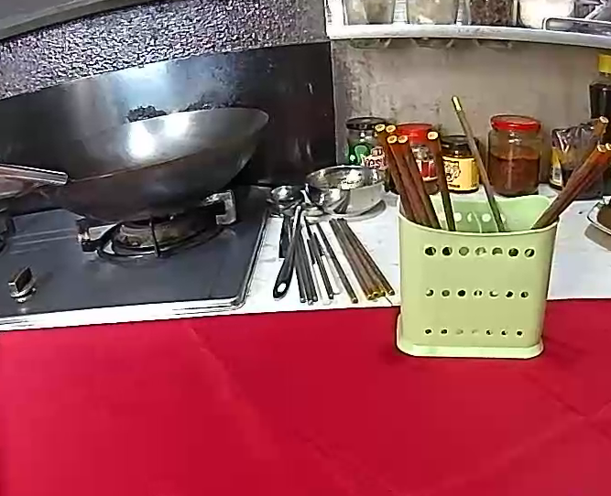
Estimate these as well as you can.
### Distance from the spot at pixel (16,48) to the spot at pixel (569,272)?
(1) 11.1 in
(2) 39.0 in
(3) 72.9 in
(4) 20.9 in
2

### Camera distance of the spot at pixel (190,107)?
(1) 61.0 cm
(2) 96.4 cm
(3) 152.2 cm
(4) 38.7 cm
2

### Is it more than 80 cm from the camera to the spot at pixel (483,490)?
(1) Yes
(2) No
2

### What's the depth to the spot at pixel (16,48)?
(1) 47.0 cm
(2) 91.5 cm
2

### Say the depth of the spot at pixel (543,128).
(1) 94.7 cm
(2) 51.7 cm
1

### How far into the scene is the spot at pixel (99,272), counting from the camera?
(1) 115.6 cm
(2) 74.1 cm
2

